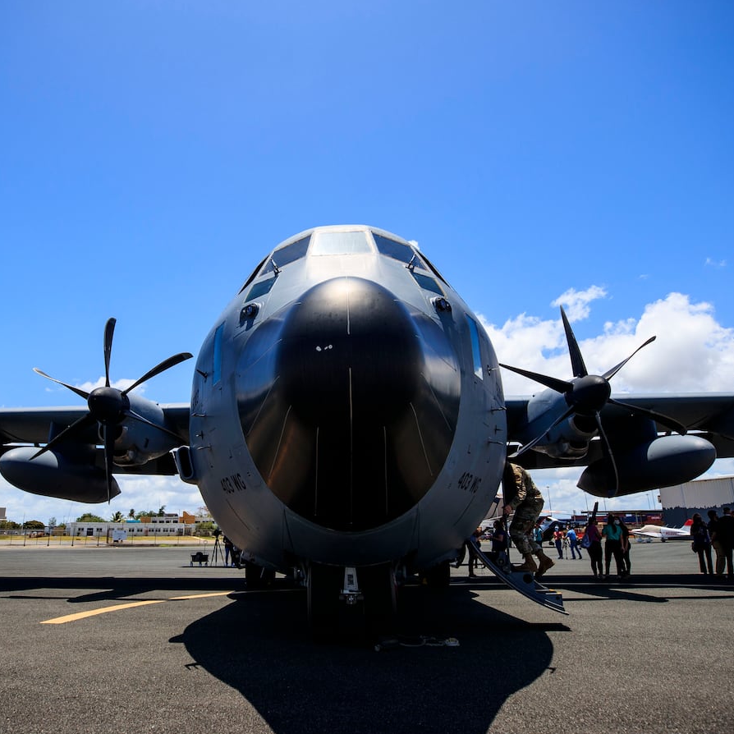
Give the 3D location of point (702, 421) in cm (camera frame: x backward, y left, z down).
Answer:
(-1565, -951, 155)

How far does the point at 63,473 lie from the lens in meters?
14.0

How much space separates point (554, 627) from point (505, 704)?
382 centimetres

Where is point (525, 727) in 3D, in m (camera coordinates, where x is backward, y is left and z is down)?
(-3.25, -0.93, 2.13)

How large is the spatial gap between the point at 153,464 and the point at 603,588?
486 inches

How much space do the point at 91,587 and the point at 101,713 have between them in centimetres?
1154

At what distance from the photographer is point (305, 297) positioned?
472 cm

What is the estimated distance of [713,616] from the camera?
26.3 ft

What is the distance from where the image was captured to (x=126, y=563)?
2593cm

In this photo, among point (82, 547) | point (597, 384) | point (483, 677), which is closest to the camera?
point (483, 677)

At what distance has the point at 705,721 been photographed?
11.0 ft

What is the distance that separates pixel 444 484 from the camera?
16.9ft

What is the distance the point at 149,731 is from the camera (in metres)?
3.20

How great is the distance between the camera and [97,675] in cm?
454

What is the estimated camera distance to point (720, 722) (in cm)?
332

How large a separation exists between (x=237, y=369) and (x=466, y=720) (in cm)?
336

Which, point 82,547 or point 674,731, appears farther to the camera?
point 82,547

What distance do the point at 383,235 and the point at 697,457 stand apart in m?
10.2

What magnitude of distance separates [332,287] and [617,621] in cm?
622

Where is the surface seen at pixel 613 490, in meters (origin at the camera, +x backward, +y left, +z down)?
(-12.86, -5.75, 2.88)

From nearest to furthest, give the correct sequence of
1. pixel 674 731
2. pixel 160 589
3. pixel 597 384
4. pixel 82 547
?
pixel 674 731, pixel 597 384, pixel 160 589, pixel 82 547

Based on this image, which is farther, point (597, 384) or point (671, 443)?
point (671, 443)

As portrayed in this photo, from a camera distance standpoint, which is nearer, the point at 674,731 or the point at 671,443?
the point at 674,731
